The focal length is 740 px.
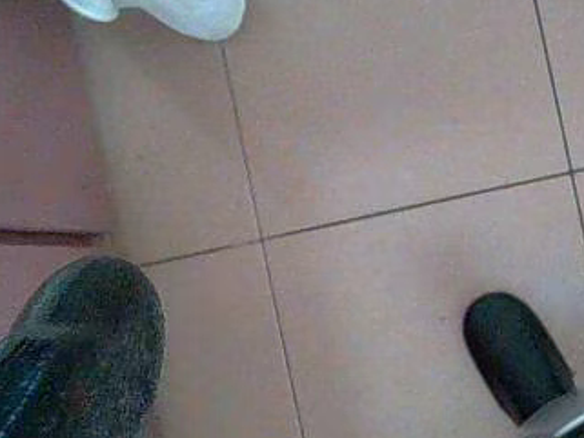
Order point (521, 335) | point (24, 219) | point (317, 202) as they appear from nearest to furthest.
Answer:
point (24, 219)
point (521, 335)
point (317, 202)

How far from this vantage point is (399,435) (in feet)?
2.37

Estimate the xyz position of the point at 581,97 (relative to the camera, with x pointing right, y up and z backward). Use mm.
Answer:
(273, 116, -674)

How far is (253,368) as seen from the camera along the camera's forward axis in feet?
2.47

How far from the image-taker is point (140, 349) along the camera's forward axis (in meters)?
0.10

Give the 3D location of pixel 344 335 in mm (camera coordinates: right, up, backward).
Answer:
(53, -119, -731)

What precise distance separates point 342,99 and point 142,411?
644mm

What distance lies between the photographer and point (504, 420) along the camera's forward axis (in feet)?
2.27

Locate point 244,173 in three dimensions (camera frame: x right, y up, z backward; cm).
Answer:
(-4.8, 4.5, -74.9)

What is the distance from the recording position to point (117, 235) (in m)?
0.73

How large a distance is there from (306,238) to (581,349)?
29.3 centimetres

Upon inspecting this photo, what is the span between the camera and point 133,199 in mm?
745

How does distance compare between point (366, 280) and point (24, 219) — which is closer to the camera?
point (24, 219)

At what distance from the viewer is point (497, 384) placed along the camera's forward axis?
656 mm

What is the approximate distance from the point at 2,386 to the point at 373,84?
67.1cm

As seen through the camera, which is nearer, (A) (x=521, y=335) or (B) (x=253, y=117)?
(A) (x=521, y=335)

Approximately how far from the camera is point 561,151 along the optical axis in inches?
26.80

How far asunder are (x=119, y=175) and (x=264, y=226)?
151mm

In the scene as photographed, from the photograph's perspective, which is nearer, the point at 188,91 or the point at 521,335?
the point at 521,335

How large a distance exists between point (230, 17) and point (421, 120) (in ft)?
0.67

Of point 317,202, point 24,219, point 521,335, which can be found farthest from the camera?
point 317,202

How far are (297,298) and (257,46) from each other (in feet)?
0.84

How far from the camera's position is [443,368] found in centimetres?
71.1
